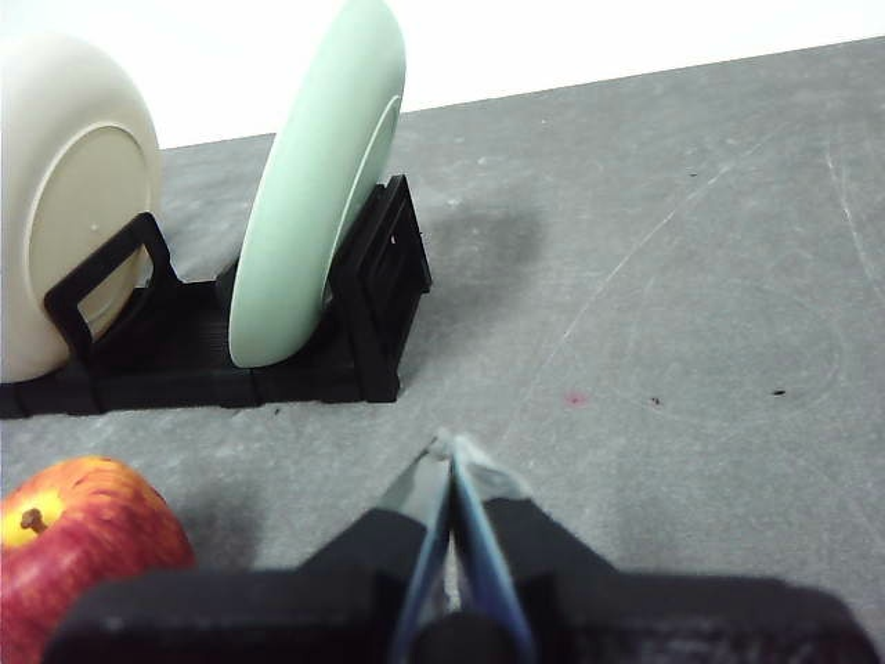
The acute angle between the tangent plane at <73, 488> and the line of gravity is 81 degrees.
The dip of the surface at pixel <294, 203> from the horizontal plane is 88 degrees.
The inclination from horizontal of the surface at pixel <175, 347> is 2 degrees.
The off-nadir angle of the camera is 55 degrees.
